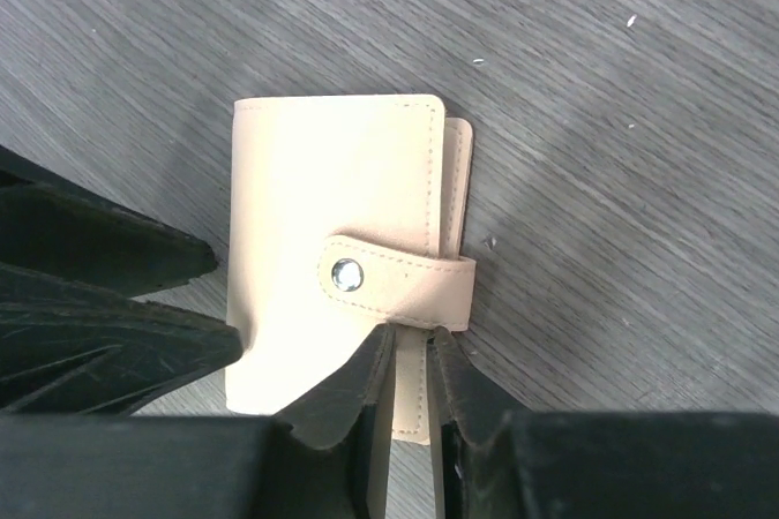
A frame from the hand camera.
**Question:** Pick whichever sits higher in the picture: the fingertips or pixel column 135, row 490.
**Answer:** the fingertips

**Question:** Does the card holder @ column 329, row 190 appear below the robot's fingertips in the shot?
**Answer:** no

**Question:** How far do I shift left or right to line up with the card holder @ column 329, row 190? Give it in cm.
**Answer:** left 2.5 centimetres

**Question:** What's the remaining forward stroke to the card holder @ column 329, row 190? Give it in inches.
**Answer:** 1.6 inches

